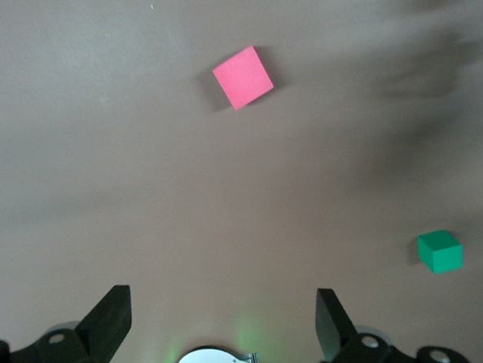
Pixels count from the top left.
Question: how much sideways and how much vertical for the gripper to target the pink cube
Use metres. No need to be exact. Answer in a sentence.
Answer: Lining the jaws up with the pink cube requires a translation of 0.01 m to the right and 0.18 m up.

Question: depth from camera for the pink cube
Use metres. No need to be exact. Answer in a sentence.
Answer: The z-distance from the camera to the pink cube is 0.41 m.

